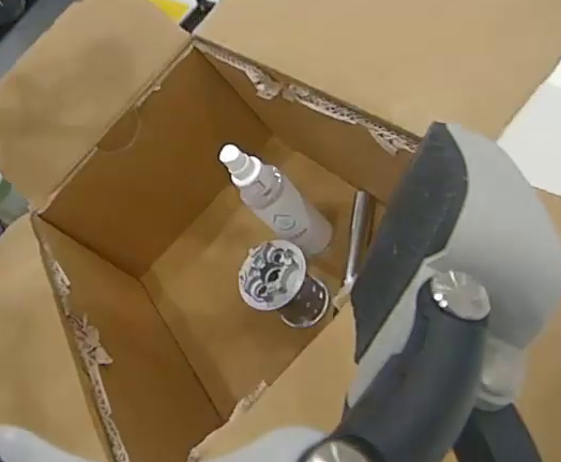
- What's the camera depth reading for pixel x=66, y=285? Measure in inches. Reply in plain English.
- Around 15.5 inches.
- Check whether the distance from the camera to pixel x=198, y=162 is below 50 inches.
- Yes
- How far is pixel x=111, y=301 from where the picture was taken? Measure in inches. Reply in plain English.
- 17.8 inches from the camera.
- Compared with pixel x=455, y=378, is pixel x=198, y=345 closer to the camera?
- No
- What's the difference between how far pixel x=233, y=294 is and how far pixel x=72, y=364 is from the camera? Measure in inches. Reply in plain English.
- 6.5 inches.
- So how far is pixel x=233, y=294 from pixel x=198, y=345? Measure in inches. Reply in plain English.
- That's roughly 2.1 inches.
- Tell me how far it is between pixel x=198, y=162 and pixel x=455, y=378. Measure in inches. Reply in plain English.
- The distance is about 18.4 inches.
